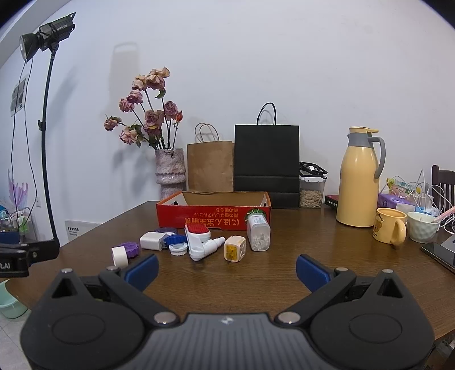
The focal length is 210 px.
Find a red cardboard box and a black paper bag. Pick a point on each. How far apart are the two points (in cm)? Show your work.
Red cardboard box: pixel (218, 210), depth ≈ 56.8 cm
Black paper bag: pixel (266, 150), depth ≈ 77.2 cm
Offset in the image plane ≈ 27.6 cm
Depth offset = 77.2 − 56.8 = 20.4 cm
Distance = √(offset in the image plane² + depth offset²) = √(27.6² + 20.4²) = 34.3 cm
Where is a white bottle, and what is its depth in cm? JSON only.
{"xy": [258, 226], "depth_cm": 44.0}
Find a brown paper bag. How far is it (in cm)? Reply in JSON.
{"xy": [209, 158], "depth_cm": 85.6}
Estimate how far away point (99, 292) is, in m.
0.073
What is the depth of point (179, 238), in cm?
45.5
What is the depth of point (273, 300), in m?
0.289
